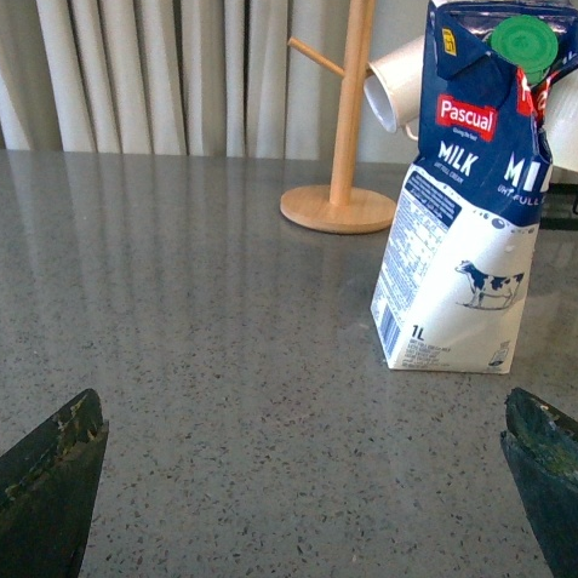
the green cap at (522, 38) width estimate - 1.1in
